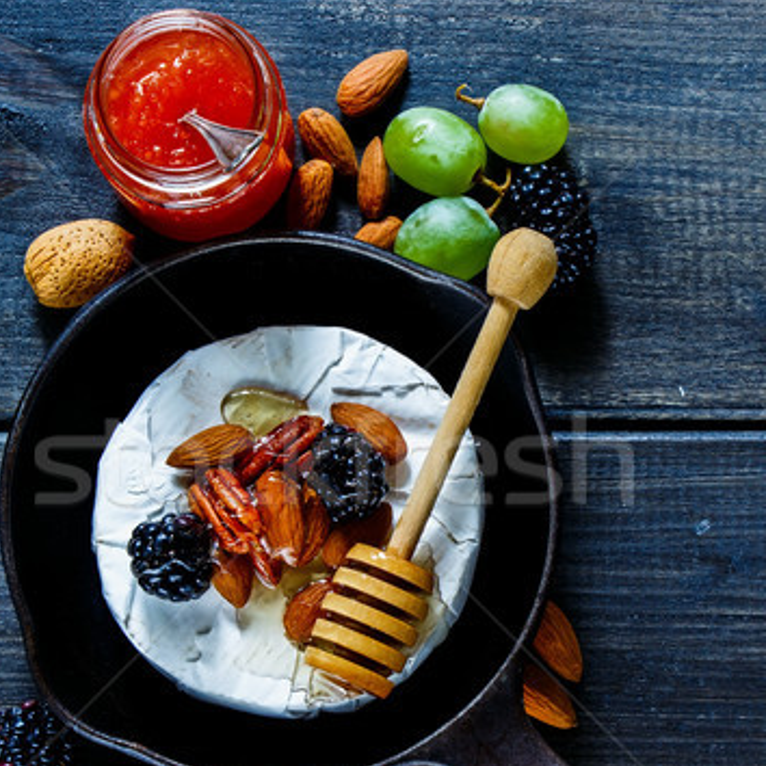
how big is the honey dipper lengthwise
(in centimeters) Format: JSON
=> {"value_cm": 13.5}
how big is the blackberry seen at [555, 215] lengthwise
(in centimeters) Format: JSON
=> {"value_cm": 3.5}
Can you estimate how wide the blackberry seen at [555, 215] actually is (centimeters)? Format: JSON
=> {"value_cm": 2.4}
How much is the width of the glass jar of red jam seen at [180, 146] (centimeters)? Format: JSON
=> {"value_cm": 6.7}
